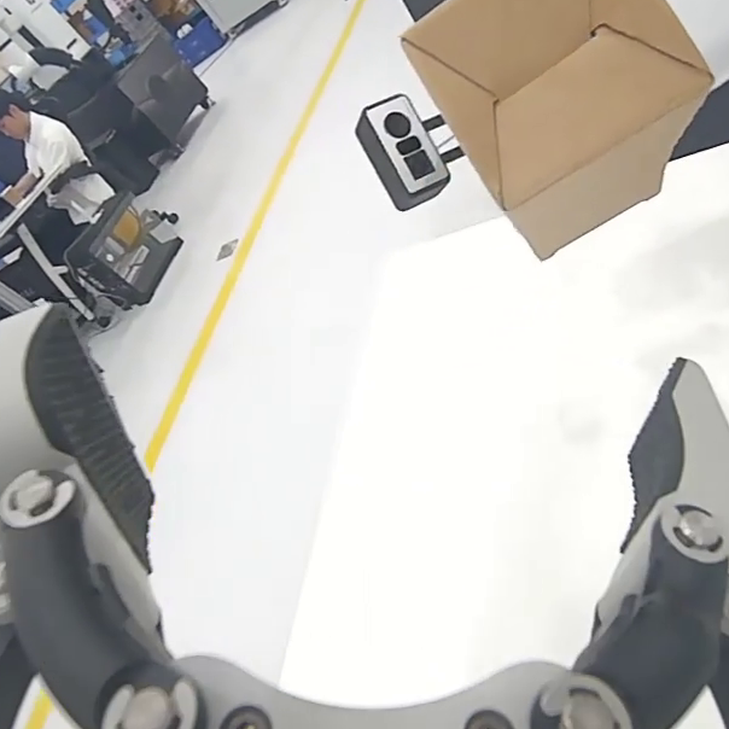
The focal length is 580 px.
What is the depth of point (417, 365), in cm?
73.5
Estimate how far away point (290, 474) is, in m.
1.70
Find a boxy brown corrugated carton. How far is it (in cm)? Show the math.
Position in the image: (566, 76)
Edge pixels: (464, 150), (672, 12)
Size in pixels = sqrt((672 - 464)^2 + (150 - 12)^2) = 250 px
Real size: about 8.4 cm
Distance = focal length * real size / size in pixels = 580 * 8.4 / 250 = 19.5 cm
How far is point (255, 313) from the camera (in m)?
2.37
